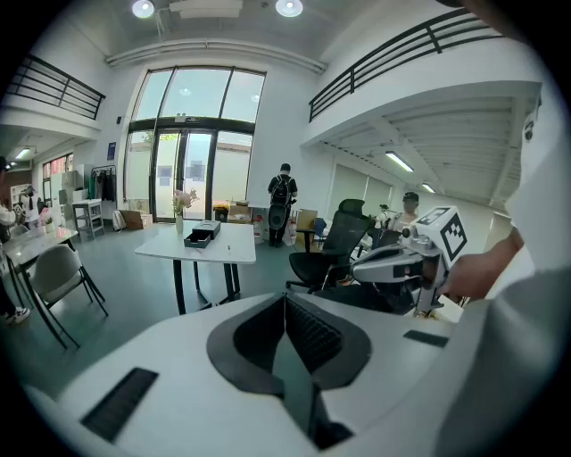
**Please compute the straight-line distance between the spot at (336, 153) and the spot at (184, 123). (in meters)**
4.20

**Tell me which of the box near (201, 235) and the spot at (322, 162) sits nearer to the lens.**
box near (201, 235)

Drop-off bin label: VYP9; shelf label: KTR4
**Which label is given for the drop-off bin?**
The drop-off bin's label is VYP9.

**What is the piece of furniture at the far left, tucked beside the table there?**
A grey chair

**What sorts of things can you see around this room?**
Tables, chairs, people, boxes, windows, railings, gripper

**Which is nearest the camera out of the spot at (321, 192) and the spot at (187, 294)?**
spot at (187, 294)

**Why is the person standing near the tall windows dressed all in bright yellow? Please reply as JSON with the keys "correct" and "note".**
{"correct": false, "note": "The person near the windows is wearing dark clothes, not bright yellow."}

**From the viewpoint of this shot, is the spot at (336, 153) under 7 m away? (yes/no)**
Yes

